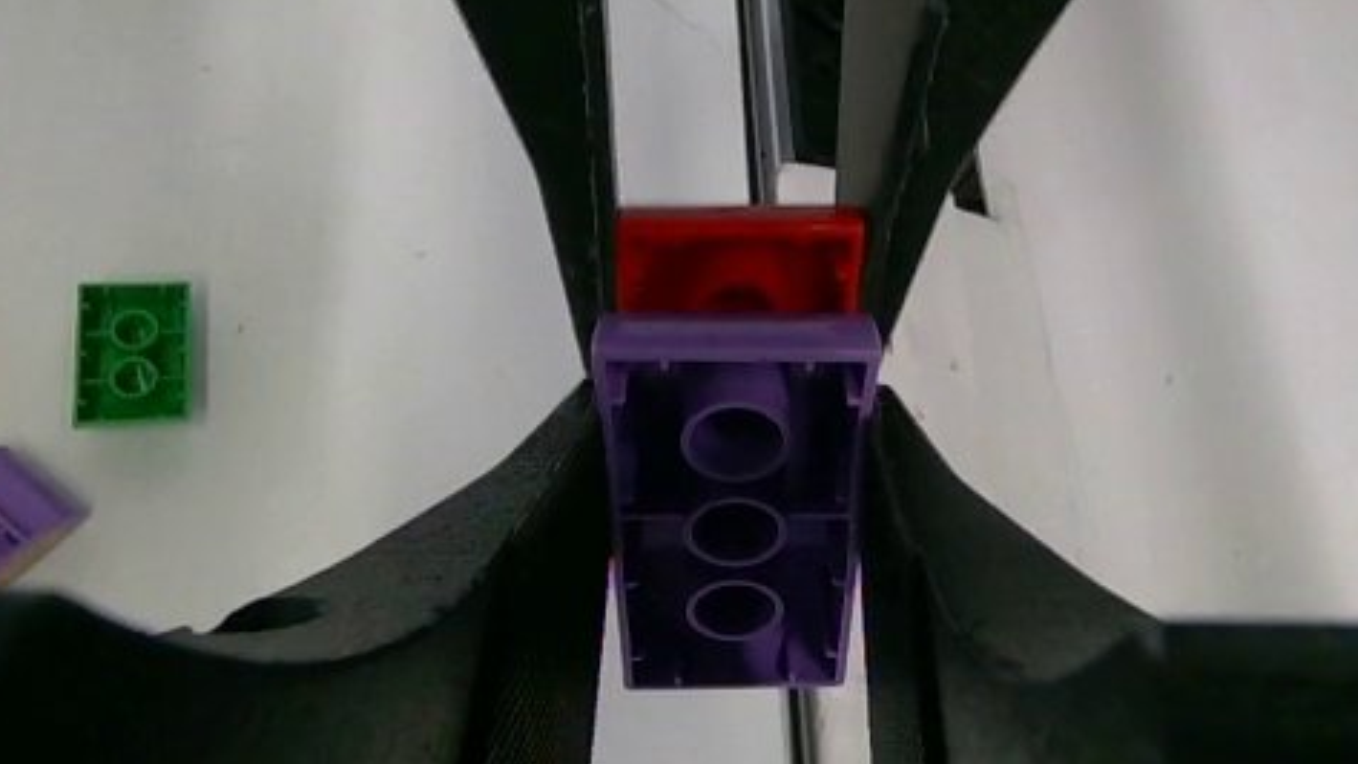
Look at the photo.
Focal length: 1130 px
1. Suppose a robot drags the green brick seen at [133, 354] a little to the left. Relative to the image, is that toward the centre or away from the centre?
away from the centre
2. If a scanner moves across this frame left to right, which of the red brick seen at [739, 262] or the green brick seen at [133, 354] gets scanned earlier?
the green brick
